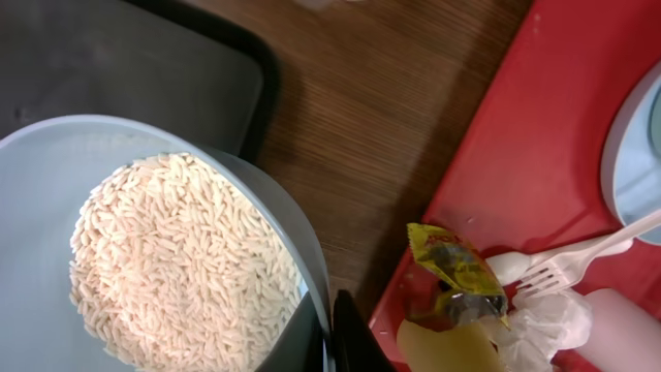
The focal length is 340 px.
Relative to the gripper, how far over to the left or right is the white tissue in cm? Just the number. Use signs: + is right.
=> 18.5
How far in front of the tool tip does the white tissue sit along the gripper's axis, ignoring sideways offset in cm? Just the number.
=> 13.2
